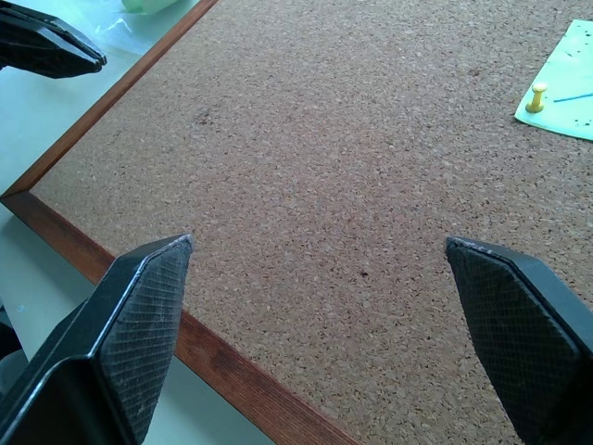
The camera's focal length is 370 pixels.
Prompt: I want to know how far the point at <514, 94> is from the camera.
Response: 183 mm.

Prompt: If I'm looking through this camera, how far away is the point at <62, 222>?
Response: 230 mm.

Prompt: What's the z-distance of the point at <250, 127> from the camera?
Response: 231 mm.

Prompt: For this image, determine the depth of the point at <385, 106>.
Response: 206 mm.

Prompt: Need depth of the point at <160, 214> from the camera.
Response: 215 mm.

Prompt: Range to the point at <306, 245>?
Response: 175 mm.

